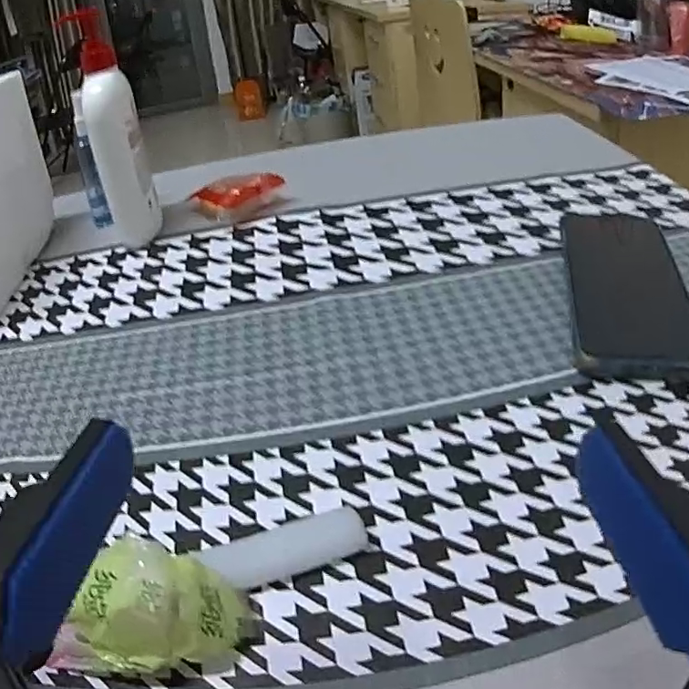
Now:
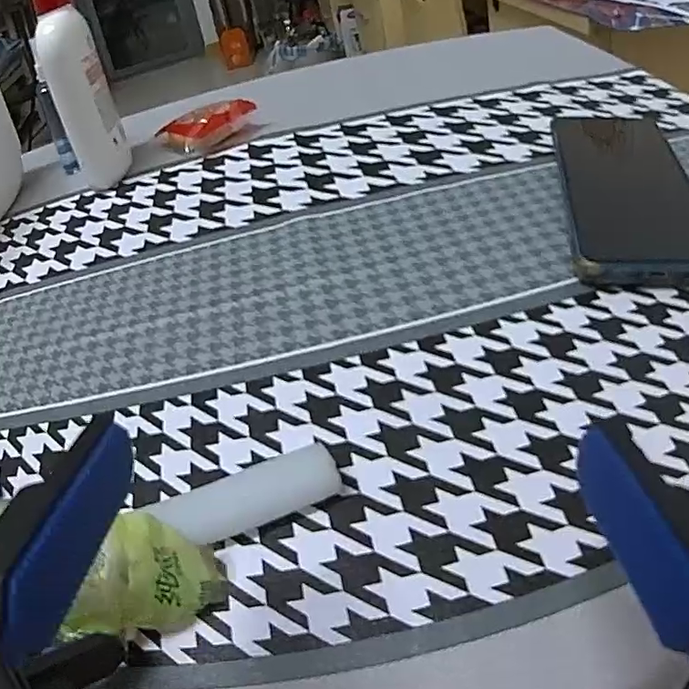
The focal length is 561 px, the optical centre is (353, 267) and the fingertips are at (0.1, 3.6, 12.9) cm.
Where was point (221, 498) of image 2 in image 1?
[258, 549]
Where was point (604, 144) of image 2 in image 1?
[608, 242]
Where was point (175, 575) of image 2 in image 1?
[217, 610]
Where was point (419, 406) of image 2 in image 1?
[434, 478]
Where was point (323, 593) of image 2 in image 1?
[349, 632]
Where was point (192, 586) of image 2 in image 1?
[231, 621]
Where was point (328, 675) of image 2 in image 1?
out of view
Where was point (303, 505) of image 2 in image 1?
[333, 558]
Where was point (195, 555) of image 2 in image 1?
[232, 595]
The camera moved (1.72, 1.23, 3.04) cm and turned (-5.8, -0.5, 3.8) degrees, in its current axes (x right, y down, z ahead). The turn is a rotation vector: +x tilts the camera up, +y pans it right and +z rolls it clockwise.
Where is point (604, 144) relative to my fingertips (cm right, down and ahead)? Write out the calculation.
In image 1: (608, 242)
Lens distortion: too large to triangulate
Depth ≈ 31.0 cm
Right of the camera ≈ 15.2 cm
Down from the camera ≈ -7.5 cm
Offset = (right, down, depth) - fingertips = (15.2, -7.5, 31.0) - (0.1, 3.6, 12.9) = (15.1, -11.1, 18.1) cm
Between the fingers? no
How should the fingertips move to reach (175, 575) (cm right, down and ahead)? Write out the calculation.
In image 1: (217, 610)
Lens distortion: too large to triangulate
Depth ≈ 14.5 cm
Right of the camera ≈ -5.4 cm
Down from the camera ≈ 9.3 cm
Offset = (right, down, depth) - fingertips = (-5.4, 9.3, 14.5) - (0.1, 3.6, 12.9) = (-5.5, 5.7, 1.6) cm
Between the fingers? no
